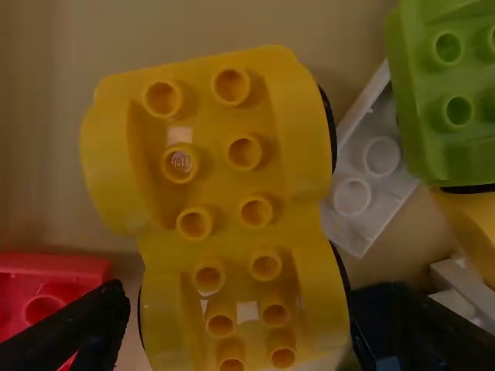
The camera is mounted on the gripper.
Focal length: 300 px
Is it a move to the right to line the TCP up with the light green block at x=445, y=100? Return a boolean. true
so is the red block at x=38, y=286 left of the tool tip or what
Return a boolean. true
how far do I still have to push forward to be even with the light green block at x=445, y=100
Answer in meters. 0.007
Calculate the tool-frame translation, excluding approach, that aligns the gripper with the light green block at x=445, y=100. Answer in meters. 0.047 to the right; 0.059 up
